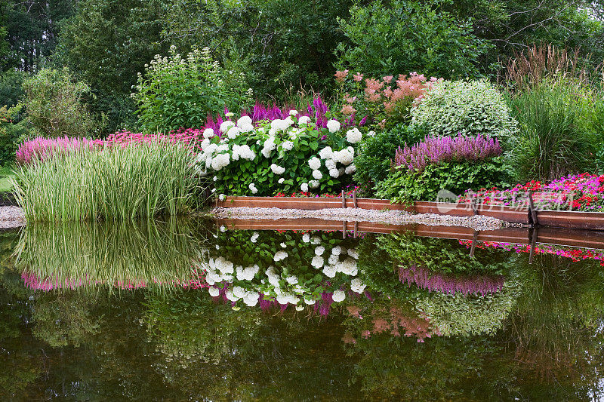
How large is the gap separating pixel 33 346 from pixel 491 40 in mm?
12535

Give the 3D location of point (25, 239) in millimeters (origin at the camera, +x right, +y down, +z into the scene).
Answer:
(-3469, 483, 6777)

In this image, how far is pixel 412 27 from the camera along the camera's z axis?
10406mm

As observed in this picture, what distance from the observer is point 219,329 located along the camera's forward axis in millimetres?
3201

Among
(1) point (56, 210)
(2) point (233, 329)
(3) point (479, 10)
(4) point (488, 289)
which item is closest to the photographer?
(2) point (233, 329)

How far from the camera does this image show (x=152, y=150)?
836 cm

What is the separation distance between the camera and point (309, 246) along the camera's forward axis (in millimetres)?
5824

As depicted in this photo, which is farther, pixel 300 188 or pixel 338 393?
pixel 300 188

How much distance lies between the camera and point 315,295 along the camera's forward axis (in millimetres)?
3926

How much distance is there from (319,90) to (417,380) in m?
12.4

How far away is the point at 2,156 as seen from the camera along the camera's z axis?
711 inches

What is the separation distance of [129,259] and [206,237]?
1391 millimetres

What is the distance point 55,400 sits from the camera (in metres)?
2.37

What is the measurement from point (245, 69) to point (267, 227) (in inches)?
283

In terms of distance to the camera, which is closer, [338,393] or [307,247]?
[338,393]

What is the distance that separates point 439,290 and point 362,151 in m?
4.43

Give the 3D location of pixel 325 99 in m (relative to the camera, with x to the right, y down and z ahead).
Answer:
(0.55, -2.40, 12.85)

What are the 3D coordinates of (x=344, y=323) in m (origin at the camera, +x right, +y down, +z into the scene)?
(0.26, 0.74, 3.29)

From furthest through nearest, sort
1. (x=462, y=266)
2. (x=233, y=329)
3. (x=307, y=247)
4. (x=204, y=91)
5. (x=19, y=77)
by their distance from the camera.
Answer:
(x=19, y=77) > (x=204, y=91) > (x=307, y=247) > (x=462, y=266) > (x=233, y=329)

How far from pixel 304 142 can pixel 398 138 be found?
1512 mm

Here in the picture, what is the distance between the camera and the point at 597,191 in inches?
260

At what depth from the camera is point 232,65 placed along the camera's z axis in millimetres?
13359

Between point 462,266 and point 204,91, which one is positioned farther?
point 204,91
